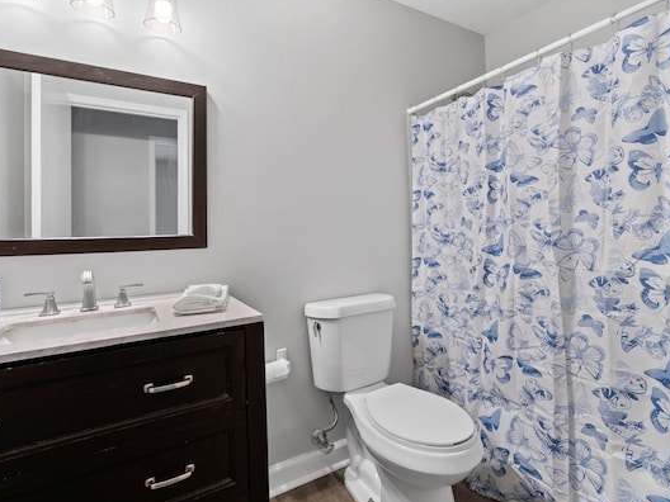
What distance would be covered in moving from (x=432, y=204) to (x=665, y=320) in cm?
104

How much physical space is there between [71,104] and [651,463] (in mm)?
2368

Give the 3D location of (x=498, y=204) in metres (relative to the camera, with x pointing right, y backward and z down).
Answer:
(0.75, -1.65, -0.21)

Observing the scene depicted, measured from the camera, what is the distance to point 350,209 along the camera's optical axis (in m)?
1.87

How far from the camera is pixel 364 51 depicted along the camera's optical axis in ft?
6.22

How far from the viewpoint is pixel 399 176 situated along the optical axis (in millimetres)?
2056

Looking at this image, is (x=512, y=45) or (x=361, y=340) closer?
(x=361, y=340)

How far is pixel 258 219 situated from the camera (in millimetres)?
1590

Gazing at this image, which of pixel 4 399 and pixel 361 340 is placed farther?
pixel 361 340

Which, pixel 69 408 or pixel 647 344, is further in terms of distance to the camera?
pixel 647 344

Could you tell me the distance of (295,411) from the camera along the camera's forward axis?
1715 millimetres

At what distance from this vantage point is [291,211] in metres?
1.68

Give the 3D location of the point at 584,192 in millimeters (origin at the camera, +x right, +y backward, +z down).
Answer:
(944, -1378, -226)

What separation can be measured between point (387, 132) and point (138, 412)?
1.75 meters

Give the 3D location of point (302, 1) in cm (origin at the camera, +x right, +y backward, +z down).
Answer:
(-16, -169, -123)

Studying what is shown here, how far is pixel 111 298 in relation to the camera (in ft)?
4.21

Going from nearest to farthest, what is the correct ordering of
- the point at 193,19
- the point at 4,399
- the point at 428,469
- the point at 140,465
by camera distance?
the point at 4,399
the point at 140,465
the point at 428,469
the point at 193,19

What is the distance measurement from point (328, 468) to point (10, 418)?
4.70 ft

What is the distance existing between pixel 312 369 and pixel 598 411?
3.74ft

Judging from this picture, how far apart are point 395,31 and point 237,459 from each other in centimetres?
221

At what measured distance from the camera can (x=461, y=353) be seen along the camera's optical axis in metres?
1.86

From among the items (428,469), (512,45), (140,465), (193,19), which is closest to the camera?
(140,465)

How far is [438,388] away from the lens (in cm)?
201
